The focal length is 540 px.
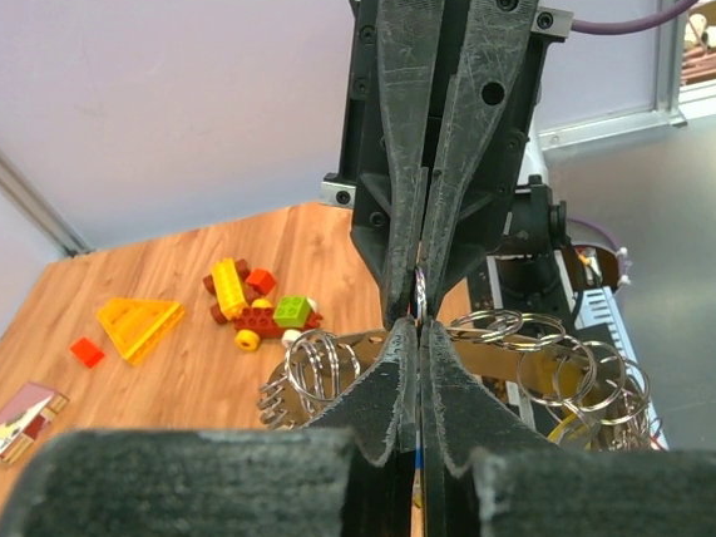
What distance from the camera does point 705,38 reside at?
6.528ft

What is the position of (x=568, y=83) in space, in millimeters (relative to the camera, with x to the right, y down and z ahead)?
(306, -270, 755)

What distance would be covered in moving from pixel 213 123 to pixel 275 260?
0.782 feet

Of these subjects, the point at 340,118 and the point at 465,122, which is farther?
the point at 340,118

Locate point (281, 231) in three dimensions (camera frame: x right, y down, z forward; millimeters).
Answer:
(-112, -56, 838)

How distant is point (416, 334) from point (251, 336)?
55.9 centimetres

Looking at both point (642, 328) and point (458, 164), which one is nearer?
point (458, 164)

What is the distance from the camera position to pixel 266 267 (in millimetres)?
787

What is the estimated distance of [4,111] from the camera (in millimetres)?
860

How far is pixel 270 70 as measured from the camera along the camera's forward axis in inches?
30.82

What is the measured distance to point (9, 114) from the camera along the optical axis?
864 millimetres

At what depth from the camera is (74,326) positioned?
2.739 ft

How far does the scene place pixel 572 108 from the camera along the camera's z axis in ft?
2.564

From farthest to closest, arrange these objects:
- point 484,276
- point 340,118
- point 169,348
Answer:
1. point 340,118
2. point 169,348
3. point 484,276

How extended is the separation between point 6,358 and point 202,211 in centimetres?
35.4

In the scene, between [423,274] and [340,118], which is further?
[340,118]

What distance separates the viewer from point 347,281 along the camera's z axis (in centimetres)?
71.3

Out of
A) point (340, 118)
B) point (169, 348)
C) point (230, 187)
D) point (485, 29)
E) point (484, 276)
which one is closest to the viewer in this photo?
point (485, 29)

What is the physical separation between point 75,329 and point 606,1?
34.02 inches

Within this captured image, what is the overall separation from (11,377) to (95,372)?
0.141m

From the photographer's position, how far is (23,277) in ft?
3.091

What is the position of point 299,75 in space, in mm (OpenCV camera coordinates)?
(-82, -274, 785)

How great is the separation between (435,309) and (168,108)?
0.793 metres
